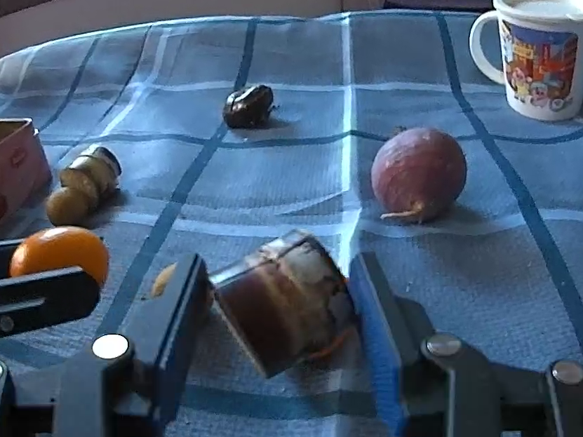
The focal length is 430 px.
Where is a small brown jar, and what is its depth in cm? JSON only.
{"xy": [284, 310], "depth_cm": 10.1}
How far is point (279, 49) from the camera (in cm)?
43.9
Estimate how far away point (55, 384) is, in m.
0.068
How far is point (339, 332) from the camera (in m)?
0.105
